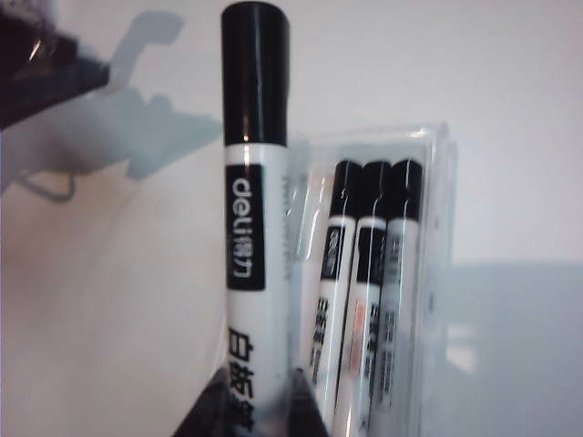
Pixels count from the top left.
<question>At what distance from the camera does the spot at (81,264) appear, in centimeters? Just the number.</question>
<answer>28.3</answer>
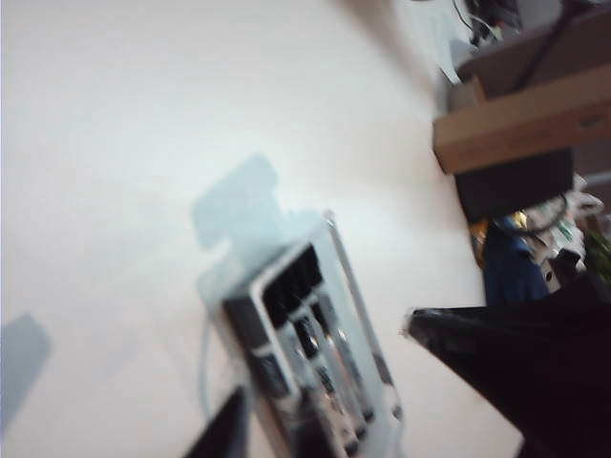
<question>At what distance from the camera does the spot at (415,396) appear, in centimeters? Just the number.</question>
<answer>42.1</answer>
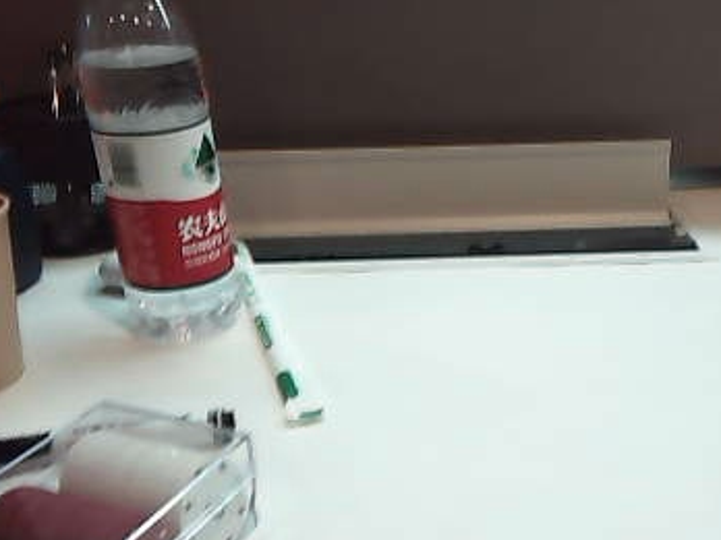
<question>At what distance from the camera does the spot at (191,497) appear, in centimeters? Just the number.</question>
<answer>35.5</answer>
